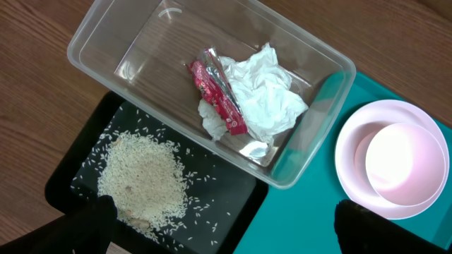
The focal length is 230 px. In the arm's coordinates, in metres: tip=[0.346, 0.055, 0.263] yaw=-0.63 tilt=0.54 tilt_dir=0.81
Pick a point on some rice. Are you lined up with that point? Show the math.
Rice: at (144, 179)
Going straight down, the gripper lands at: (213, 162)
Offset right in the image ≈ -0.107 m
Offset up in the image ≈ -0.027 m
Image right, in the arm's axes = (cos(yaw), sin(yaw)) = (cos(-0.63), sin(-0.63)) = (0.808, -0.589)
Image up, in the arm's axes = (-sin(yaw), cos(yaw)) = (0.589, 0.808)
Move = offset right * image right + offset up * image up = -0.107 * (0.808, -0.589) + (-0.027) * (0.589, 0.808) = (-0.102, 0.041) m
Goal = tip + move = (0.346, 0.055) + (-0.102, 0.041) = (0.244, 0.096) m
Distance to move = sqrt((-0.102)^2 + 0.041^2) = 0.110 m
Lined up (within 0.02 m)? 0.110 >= 0.02, so no
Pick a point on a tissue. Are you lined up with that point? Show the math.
Tissue: at (265, 92)
Going straight down, the gripper lands at: (213, 162)
Offset right in the image ≈ 0.075 m
Offset up in the image ≈ 0.107 m
Image right, in the arm's axes = (cos(yaw), sin(yaw)) = (cos(-0.63), sin(-0.63)) = (0.808, -0.589)
Image up, in the arm's axes = (-sin(yaw), cos(yaw)) = (0.589, 0.808)
Move = offset right * image right + offset up * image up = 0.075 * (0.808, -0.589) + 0.107 * (0.589, 0.808) = (0.124, 0.042) m
Goal = tip + move = (0.346, 0.055) + (0.124, 0.042) = (0.470, 0.097) m
Distance to move = sqrt(0.124^2 + 0.042^2) = 0.131 m
Lined up (within 0.02 m)? 0.131 >= 0.02, so no
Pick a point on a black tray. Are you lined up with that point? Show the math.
Black tray: at (78, 176)
Going straight down, the gripper lands at: (213, 162)
Offset right in the image ≈ -0.208 m
Offset up in the image ≈ -0.023 m
Image right, in the arm's axes = (cos(yaw), sin(yaw)) = (cos(-0.63), sin(-0.63)) = (0.808, -0.589)
Image up, in the arm's axes = (-sin(yaw), cos(yaw)) = (0.589, 0.808)
Move = offset right * image right + offset up * image up = -0.208 * (0.808, -0.589) + (-0.023) * (0.589, 0.808) = (-0.182, 0.104) m
Goal = tip + move = (0.346, 0.055) + (-0.182, 0.104) = (0.164, 0.159) m
Distance to move = sqrt((-0.182)^2 + 0.104^2) = 0.210 m
Lined up (within 0.02 m)? 0.210 >= 0.02, so no
